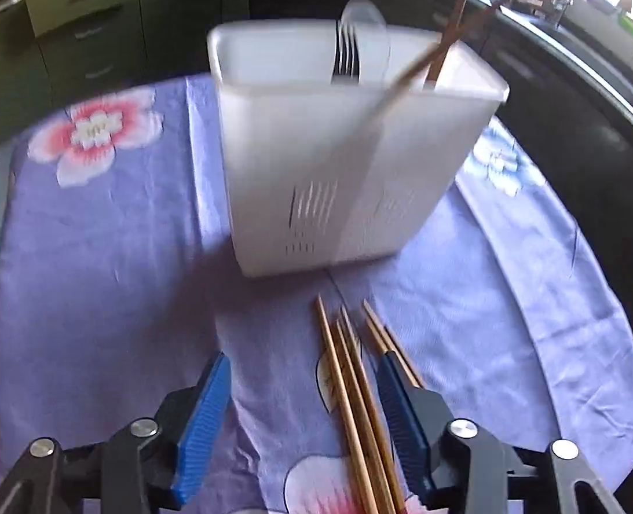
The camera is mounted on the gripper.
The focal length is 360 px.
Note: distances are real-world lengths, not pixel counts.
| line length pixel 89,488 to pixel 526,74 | 33 inches |
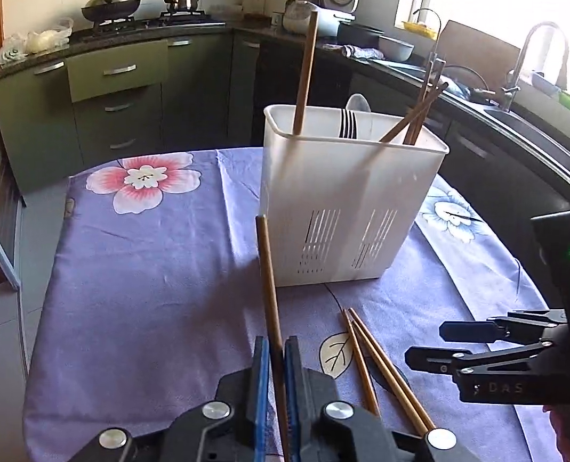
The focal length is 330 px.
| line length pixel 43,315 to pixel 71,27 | 71 inches |
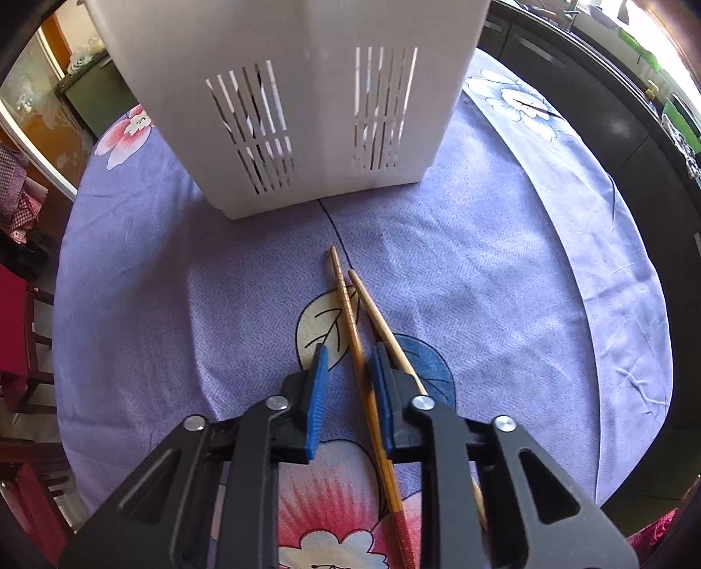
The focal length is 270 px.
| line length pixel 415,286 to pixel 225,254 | 4 inches |
